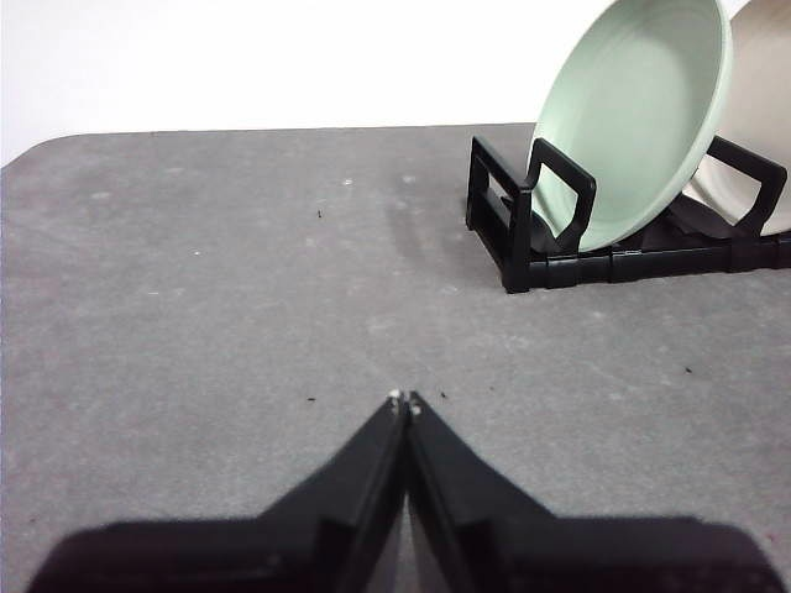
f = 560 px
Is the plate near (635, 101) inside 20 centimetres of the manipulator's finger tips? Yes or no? no
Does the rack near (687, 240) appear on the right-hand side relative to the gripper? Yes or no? yes
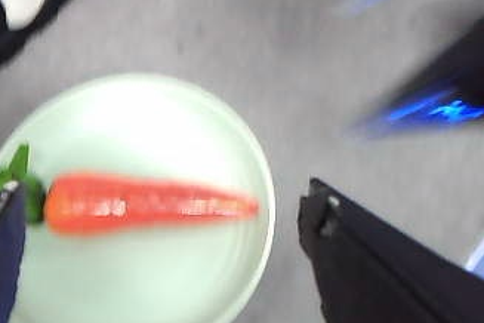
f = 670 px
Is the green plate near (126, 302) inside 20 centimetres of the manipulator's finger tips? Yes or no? no
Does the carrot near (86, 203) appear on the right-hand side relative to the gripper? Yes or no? no
